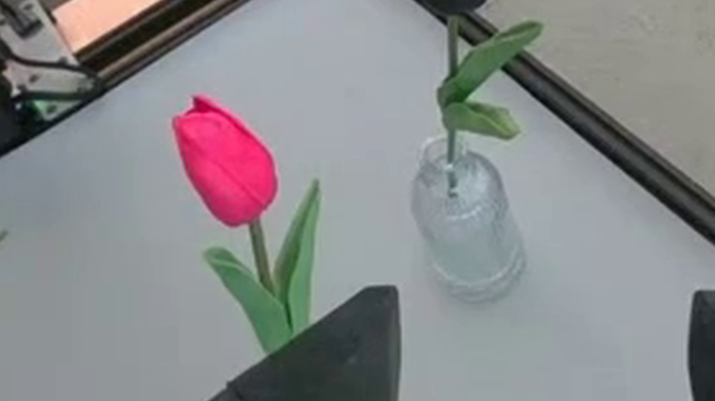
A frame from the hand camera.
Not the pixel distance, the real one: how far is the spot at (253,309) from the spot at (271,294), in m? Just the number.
0.009

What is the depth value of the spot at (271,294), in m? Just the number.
0.314

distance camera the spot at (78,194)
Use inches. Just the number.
28.9

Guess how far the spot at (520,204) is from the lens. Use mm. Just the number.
597

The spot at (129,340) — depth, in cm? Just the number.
63.3

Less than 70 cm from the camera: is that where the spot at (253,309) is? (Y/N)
Y

